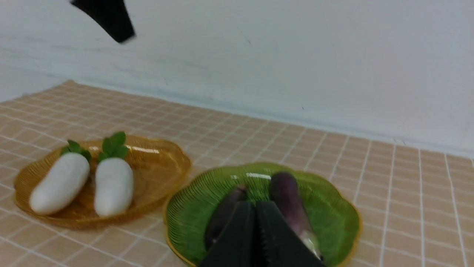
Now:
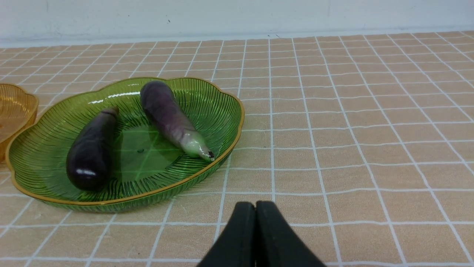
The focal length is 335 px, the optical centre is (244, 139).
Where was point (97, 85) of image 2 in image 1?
[233, 154]
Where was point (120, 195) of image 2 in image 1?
out of view
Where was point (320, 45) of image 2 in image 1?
[448, 164]
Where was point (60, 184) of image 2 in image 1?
[194, 242]
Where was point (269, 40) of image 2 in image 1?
[395, 147]
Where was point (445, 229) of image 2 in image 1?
out of view
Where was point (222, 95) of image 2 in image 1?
[341, 199]
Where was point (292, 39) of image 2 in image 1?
[419, 150]
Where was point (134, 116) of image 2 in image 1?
[259, 195]
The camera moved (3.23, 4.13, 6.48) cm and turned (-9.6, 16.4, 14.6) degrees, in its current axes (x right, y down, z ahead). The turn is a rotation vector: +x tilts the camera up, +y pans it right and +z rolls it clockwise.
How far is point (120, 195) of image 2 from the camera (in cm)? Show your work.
In image 1: out of view, so can't triangulate
Estimated depth ~ 33.7 cm
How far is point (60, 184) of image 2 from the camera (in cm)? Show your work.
In image 1: (194, 242)
Lens distortion: small
Without the rotation = (194, 242) rotated by (9.6, -16.4, -14.6) degrees = (116, 211)
Parallax in x = 116 - 60 = 56 px
Pixels from centre = 116 - 244 = -128 px
Depth = (focal length * move right - pixels from centre * move ahead) / parallax = (335 * 3.23 - (-128) * 6.48) / 56 = (1082.05 - (-829.44)) / 56 = 1911.49 / 56 = 34.1 cm
